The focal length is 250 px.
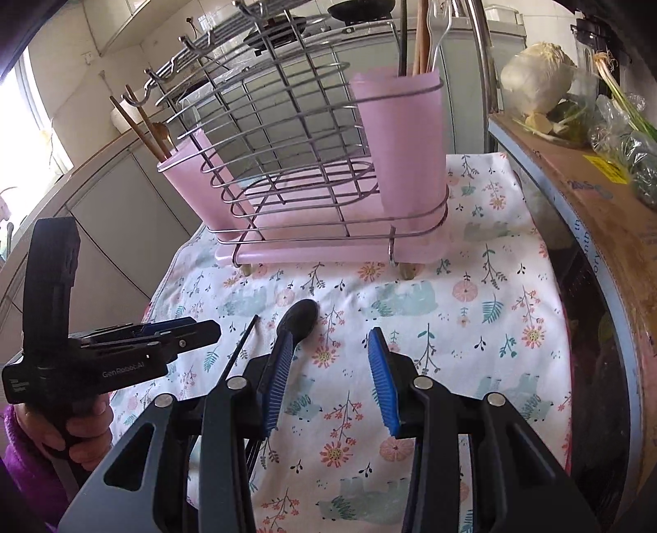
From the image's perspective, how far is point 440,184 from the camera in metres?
0.169

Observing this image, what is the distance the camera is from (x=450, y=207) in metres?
0.265

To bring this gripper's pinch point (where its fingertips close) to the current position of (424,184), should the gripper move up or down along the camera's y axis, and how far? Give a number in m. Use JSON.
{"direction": "up", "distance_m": 0.099}

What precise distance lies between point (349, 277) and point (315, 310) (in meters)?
0.046

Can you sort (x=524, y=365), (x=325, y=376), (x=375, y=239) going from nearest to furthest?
(x=524, y=365) → (x=325, y=376) → (x=375, y=239)

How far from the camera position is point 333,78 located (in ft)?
2.556

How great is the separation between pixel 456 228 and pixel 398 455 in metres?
0.221

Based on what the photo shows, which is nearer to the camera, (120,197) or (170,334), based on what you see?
(170,334)

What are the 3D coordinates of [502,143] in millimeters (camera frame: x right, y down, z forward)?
(347, -257, 372)

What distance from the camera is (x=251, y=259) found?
274 mm

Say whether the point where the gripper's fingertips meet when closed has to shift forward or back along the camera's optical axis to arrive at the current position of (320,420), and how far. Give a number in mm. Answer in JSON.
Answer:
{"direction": "forward", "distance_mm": 41}

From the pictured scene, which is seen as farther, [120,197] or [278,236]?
[120,197]

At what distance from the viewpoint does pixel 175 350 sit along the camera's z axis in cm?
14.6

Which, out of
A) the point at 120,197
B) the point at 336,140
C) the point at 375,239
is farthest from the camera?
the point at 336,140

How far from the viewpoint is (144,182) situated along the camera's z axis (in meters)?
0.772

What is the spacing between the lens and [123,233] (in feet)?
2.295

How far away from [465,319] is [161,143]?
35.5cm

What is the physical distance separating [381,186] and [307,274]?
0.124 metres

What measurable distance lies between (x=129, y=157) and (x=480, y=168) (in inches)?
43.85

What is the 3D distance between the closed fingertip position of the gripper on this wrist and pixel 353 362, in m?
0.079

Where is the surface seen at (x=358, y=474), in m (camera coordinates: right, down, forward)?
(0.019, 0.142, 0.133)

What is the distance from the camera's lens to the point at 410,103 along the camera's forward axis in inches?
4.59

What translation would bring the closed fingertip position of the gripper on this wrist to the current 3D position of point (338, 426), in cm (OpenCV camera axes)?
(0.5, 7.9, 3.4)

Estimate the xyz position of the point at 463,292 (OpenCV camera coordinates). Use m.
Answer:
(0.116, 0.018, 0.199)

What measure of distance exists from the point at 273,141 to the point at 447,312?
1.127 m

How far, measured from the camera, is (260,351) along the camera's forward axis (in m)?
0.229

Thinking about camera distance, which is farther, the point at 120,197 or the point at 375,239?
the point at 120,197
